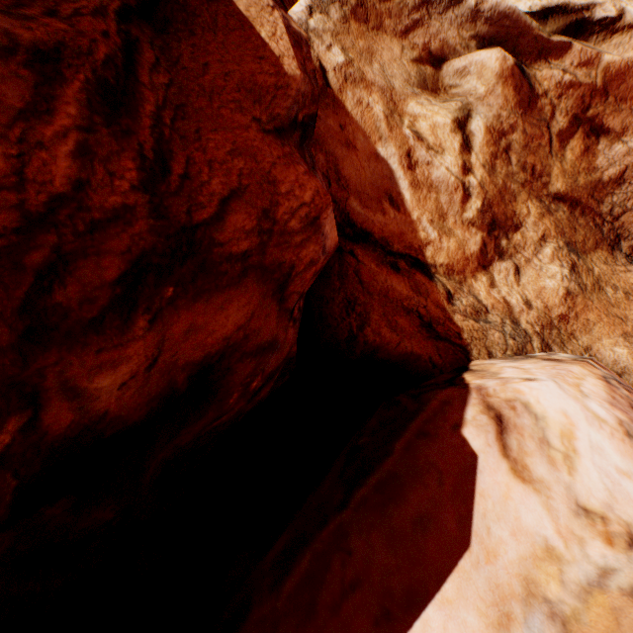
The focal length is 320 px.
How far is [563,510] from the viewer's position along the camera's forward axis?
3.97m

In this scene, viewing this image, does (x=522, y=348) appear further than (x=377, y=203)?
Yes

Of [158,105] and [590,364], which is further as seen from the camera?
[590,364]

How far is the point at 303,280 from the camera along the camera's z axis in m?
4.21

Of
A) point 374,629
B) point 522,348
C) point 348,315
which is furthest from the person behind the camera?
point 522,348

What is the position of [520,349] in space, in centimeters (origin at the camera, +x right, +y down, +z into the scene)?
(500, 81, 775)

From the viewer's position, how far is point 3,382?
2.16 m

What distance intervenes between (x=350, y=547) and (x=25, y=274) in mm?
4112

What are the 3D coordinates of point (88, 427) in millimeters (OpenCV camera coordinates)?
(-1930, 942, 2680)

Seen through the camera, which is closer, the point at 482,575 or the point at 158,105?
the point at 158,105

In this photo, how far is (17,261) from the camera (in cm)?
210

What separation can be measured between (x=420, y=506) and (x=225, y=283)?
362cm

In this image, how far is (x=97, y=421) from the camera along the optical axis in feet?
8.90

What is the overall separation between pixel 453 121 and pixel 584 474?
23.9 ft

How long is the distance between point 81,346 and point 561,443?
5.93 m

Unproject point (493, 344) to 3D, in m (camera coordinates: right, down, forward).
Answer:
(4.23, 0.68, 7.58)

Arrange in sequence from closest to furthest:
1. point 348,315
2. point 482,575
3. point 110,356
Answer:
point 110,356 < point 482,575 < point 348,315

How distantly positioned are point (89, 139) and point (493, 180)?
7976 millimetres

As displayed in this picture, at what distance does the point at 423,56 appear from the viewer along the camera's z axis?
743cm

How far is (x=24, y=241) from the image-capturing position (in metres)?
2.11

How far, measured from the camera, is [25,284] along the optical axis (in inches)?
83.7

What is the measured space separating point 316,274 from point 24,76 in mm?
3409

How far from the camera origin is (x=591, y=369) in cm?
668
